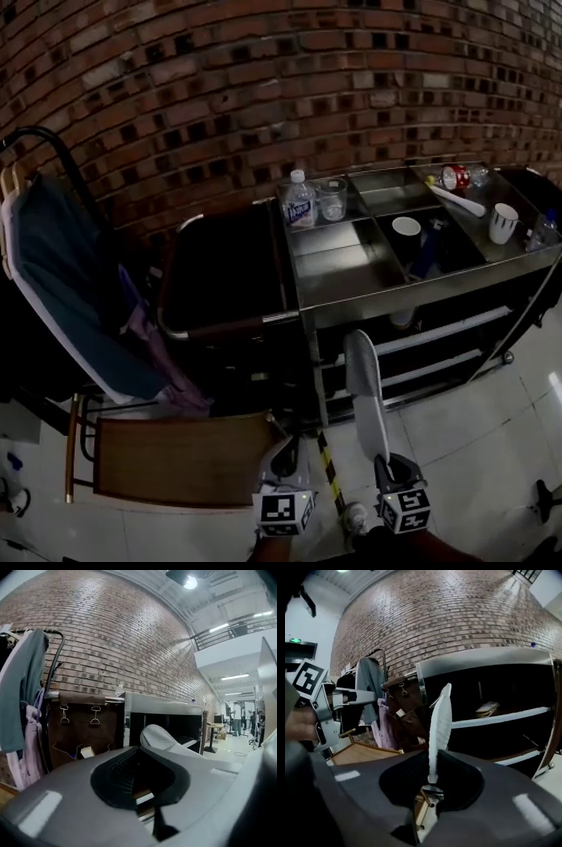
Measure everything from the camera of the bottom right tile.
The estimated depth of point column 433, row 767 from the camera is 3.6 inches.
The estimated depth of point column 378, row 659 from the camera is 37.4 inches.
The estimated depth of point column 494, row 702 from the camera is 15.5 inches.
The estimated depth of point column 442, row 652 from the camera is 27.8 inches.
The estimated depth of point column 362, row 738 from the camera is 55.3 inches.
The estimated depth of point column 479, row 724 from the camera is 12.5 inches.
